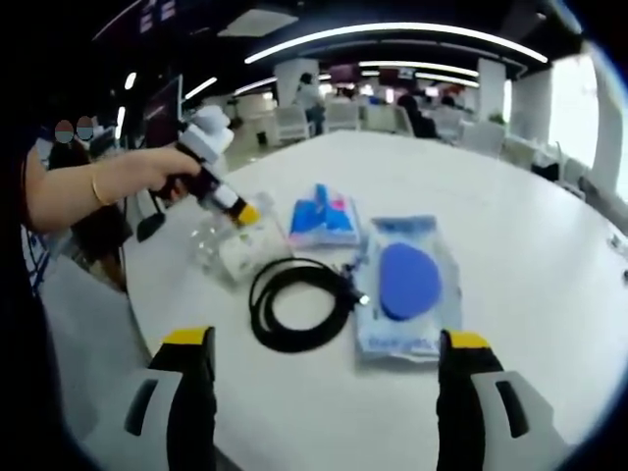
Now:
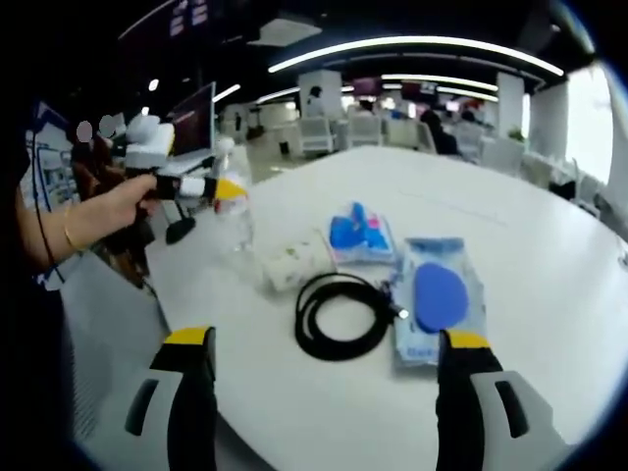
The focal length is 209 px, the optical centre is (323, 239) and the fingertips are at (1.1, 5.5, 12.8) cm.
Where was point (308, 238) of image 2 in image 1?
[262, 223]
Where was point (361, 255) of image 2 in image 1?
[323, 238]
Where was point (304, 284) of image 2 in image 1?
[259, 270]
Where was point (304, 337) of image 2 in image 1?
[260, 327]
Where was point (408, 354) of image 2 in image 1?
[370, 345]
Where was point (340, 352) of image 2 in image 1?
[298, 343]
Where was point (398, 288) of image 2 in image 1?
[362, 272]
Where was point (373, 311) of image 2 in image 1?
[333, 298]
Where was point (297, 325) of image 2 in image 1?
[253, 314]
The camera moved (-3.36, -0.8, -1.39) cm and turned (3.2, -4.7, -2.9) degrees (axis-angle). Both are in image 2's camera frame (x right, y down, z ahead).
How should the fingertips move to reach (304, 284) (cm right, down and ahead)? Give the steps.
Match in image 1: (259, 270)
Lens distortion: too large to triangulate
Depth ≈ 25.6 cm
Right of the camera = (x - centre x) × depth / focal length = (304 - 323) × 25.6 / 209 = -2.3 cm
Down from the camera = (y - centre y) × depth / focal length = (284 - 239) × 25.6 / 209 = 5.5 cm
Offset = (right, down, depth) - fingertips = (-2.3, 5.5, 25.6) - (1.1, 5.5, 12.8) = (-3.4, 0.0, 12.8) cm
Between the fingers? no
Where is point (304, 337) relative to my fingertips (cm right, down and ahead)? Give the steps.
Match in image 1: (260, 327)
Lens distortion: too large to triangulate
Depth ≈ 20.9 cm
Right of the camera ≈ -2.0 cm
Down from the camera ≈ 10.7 cm
Offset = (right, down, depth) - fingertips = (-2.0, 10.7, 20.9) - (1.1, 5.5, 12.8) = (-3.1, 5.2, 8.1) cm
Between the fingers? no
